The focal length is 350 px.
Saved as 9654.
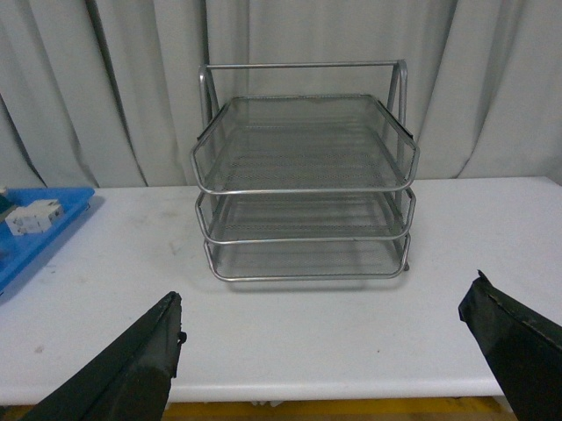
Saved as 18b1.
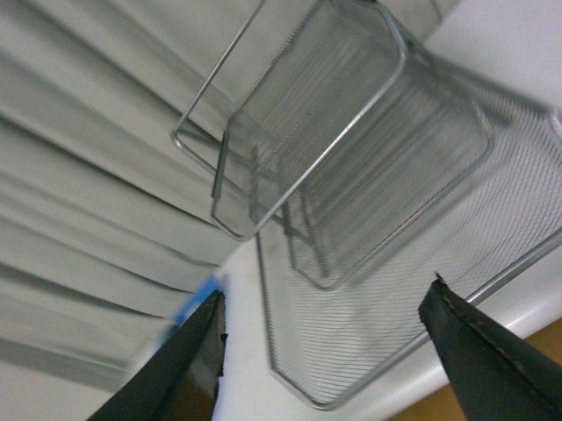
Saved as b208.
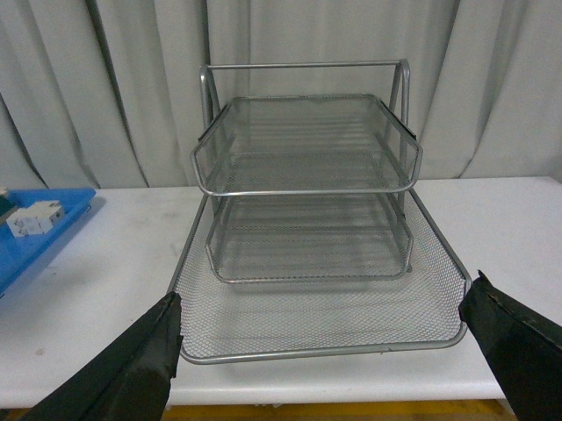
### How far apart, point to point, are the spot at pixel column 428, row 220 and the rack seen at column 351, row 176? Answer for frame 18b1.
Just about 18.1 centimetres.

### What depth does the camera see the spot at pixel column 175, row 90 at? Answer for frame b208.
Approximately 62.2 centimetres.

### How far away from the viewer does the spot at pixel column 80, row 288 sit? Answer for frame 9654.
50.4 centimetres from the camera.

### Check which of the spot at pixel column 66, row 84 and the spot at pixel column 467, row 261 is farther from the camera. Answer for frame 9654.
The spot at pixel column 66, row 84 is the farther one.

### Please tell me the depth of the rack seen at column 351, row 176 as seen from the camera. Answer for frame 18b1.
Depth: 53.3 centimetres.

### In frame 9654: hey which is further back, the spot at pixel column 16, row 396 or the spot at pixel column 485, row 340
My answer is the spot at pixel column 16, row 396.

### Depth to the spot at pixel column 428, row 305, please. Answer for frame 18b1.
About 9.8 centimetres from the camera.

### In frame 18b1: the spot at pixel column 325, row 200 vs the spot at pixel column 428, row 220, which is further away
The spot at pixel column 325, row 200.

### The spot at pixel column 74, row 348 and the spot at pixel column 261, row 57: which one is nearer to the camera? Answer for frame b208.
The spot at pixel column 74, row 348, I think.

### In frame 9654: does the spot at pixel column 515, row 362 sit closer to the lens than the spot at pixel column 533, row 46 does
Yep

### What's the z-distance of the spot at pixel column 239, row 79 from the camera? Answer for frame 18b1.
Looks like 57.9 centimetres.

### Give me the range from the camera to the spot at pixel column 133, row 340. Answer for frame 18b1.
Approximately 89.8 centimetres.

